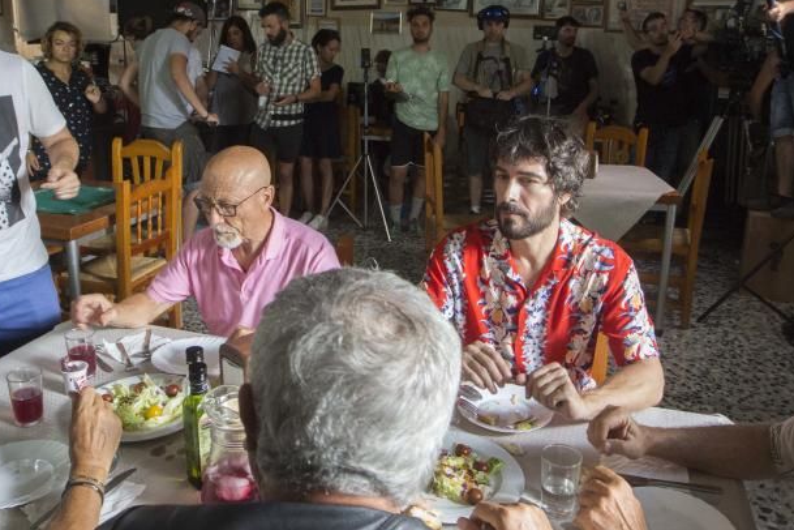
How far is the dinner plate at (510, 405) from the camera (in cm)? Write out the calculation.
Edge pixels: (457, 409), (552, 411)
Actual span ≈ 19.9 cm
Apparent span = sqrt((552 - 457)^2 + (411 - 409)^2) = 95 px
Focal length ≈ 730 px
Depth = focal length * actual span / apparent span = 730 * 19.9 / 95 = 152.9 cm
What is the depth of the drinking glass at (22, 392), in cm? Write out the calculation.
Edge pixels: (21, 366), (31, 425)
Actual span ≈ 12.3 cm
Apparent span = sqrt((31 - 21)^2 + (425 - 366)^2) = 60 px
Depth = focal length * actual span / apparent span = 730 * 12.3 / 60 = 149.7 cm
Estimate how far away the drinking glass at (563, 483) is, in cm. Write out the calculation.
Edge pixels: (562, 444), (558, 522)
Actual span ≈ 13.4 cm
Apparent span = sqrt((562 - 558)^2 + (522 - 444)^2) = 78 px
Depth = focal length * actual span / apparent span = 730 * 13.4 / 78 = 125.4 cm
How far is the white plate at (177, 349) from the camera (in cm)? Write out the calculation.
Edge pixels: (150, 355), (218, 358)
Actual span ≈ 16.9 cm
Apparent span = sqrt((218 - 150)^2 + (358 - 355)^2) = 68 px
Depth = focal length * actual span / apparent span = 730 * 16.9 / 68 = 181.4 cm
